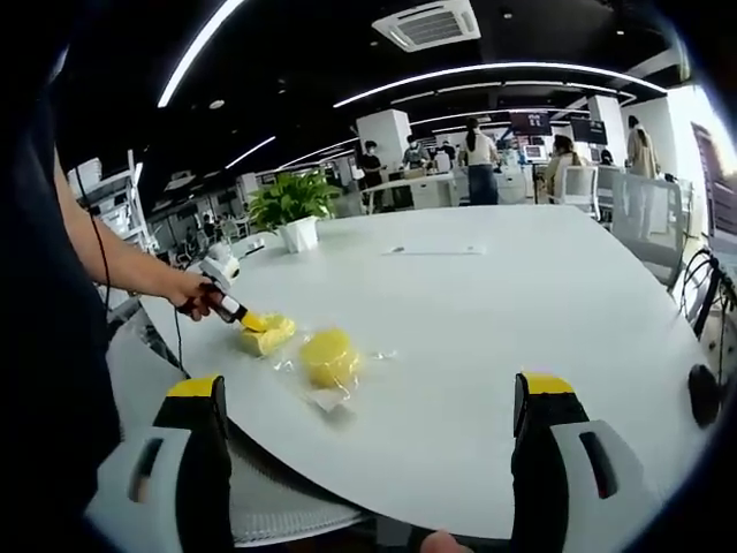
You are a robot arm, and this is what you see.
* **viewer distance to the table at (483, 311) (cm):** 35.9
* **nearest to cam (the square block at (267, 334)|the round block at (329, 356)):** round block
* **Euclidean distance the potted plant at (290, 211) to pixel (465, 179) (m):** 2.696
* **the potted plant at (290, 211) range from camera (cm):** 88.1
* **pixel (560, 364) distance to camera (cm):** 21.2
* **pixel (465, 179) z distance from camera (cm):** 284.6
